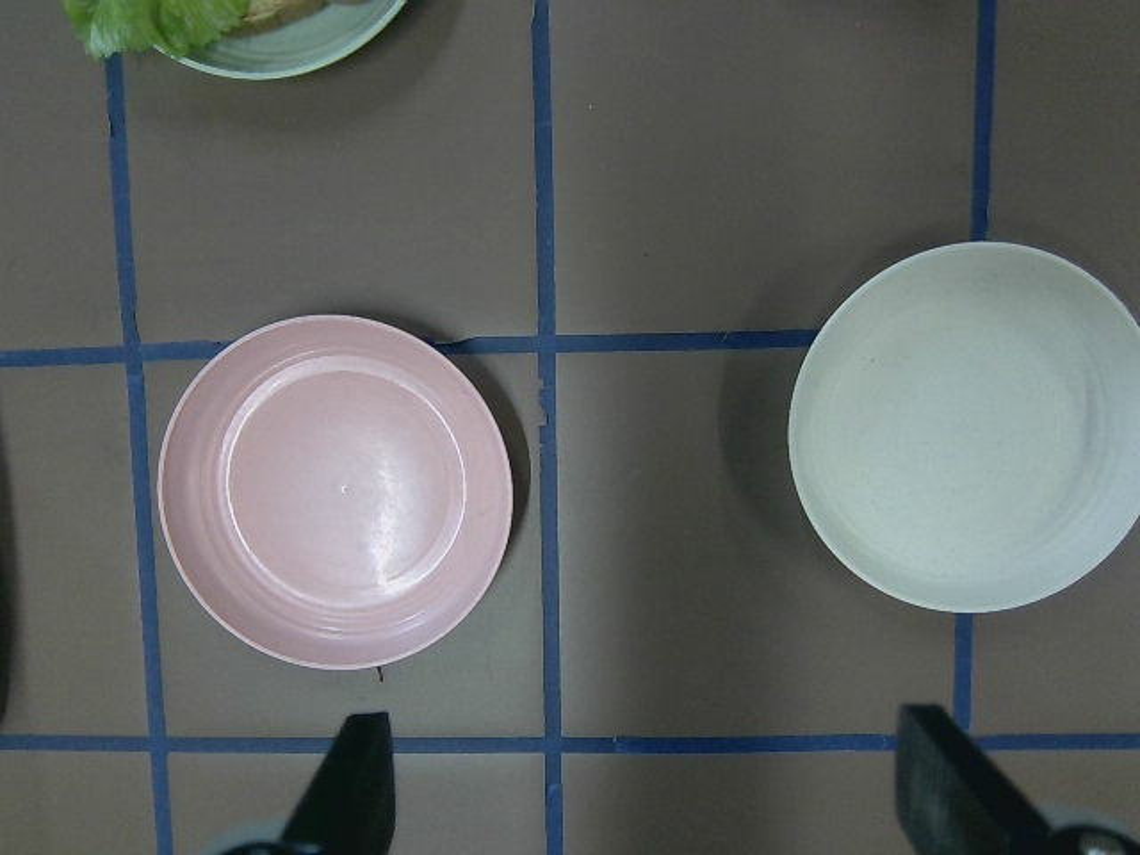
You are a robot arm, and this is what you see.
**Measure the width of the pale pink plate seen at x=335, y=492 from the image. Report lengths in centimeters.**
20.2cm

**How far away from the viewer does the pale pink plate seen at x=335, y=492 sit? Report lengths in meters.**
0.488m

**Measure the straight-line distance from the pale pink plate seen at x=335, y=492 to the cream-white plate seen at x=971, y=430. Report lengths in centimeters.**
36.7cm

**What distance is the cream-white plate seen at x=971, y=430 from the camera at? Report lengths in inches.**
18.3in

